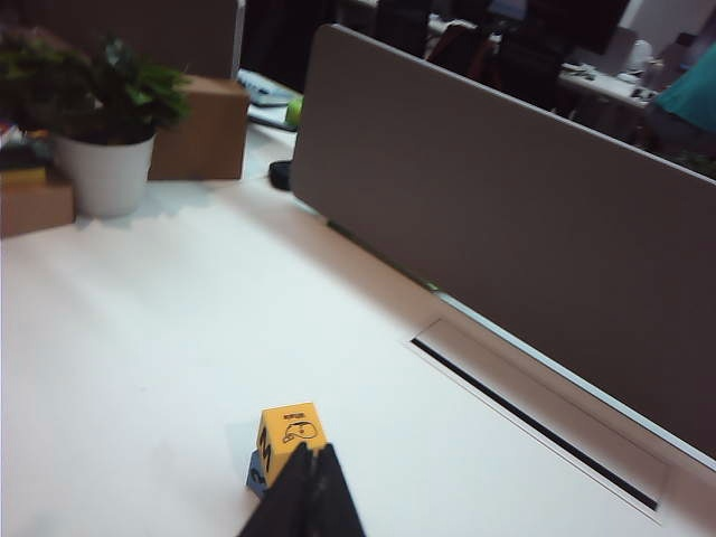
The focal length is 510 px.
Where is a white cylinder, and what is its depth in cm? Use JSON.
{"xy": [107, 173], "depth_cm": 78.0}
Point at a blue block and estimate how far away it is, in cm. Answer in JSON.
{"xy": [254, 480], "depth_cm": 50.2}
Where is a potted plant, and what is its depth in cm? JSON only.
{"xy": [103, 105], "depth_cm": 74.5}
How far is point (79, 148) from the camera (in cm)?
74.0
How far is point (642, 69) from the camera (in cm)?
364.4
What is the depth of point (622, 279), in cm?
65.1
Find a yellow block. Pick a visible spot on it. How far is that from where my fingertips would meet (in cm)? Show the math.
Where the fingertips would meet: pixel (316, 464), depth ≈ 9.6 cm
Yellow block: pixel (289, 425), depth ≈ 46.8 cm
Ahead = object depth − fingertip depth = 46.8 − 9.6 = 37.2 cm
Right of the fingertips ≈ -6.0 cm
Down from the fingertips ≈ 10.9 cm
Distance = √(ahead² + right² + down²) = √(37.2² + (-6.0)² + 10.9²) = 39.2 cm
